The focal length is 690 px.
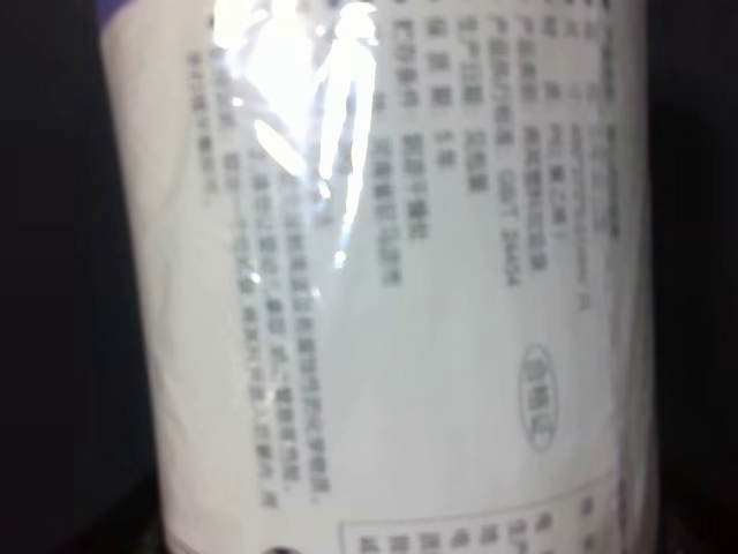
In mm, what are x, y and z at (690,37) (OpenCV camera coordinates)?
(78, -59, 169)

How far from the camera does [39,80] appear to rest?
180 millimetres

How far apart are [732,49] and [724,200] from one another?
0.118ft

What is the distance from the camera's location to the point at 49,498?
19.2 centimetres

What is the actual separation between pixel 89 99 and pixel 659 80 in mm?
142

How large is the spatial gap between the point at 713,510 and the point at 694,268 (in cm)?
8.5

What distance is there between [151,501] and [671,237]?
13.7cm

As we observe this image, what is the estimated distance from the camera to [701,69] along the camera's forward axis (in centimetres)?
16.9

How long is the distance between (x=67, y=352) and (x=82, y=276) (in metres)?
0.021

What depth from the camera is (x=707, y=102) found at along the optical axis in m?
0.169

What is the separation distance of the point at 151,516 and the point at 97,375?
99 mm

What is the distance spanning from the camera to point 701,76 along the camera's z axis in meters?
0.169

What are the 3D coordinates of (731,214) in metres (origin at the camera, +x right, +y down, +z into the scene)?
(0.088, -0.016, 0.169)

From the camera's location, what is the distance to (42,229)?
18.5 centimetres

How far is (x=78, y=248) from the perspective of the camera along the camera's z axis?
0.609ft

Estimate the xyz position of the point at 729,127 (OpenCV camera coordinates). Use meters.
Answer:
(0.087, -0.037, 0.168)

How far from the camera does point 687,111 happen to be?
0.170 metres

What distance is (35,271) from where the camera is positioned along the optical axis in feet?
0.616
